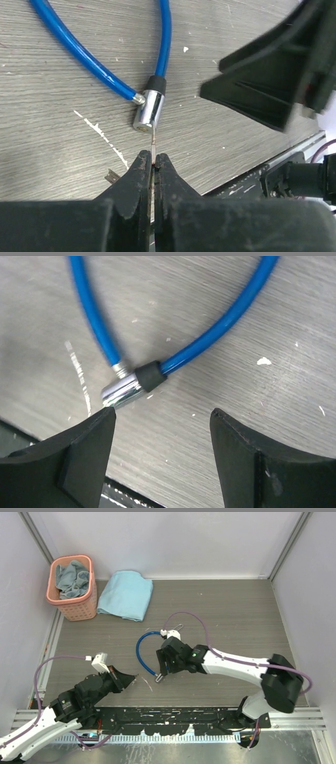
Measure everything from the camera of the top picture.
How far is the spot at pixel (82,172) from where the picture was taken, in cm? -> 23.5 cm.
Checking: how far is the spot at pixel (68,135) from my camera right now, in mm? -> 229 mm.
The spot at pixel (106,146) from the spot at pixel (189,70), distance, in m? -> 0.164 m.
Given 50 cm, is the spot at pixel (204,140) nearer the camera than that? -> Yes.
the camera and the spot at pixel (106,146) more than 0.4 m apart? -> No.
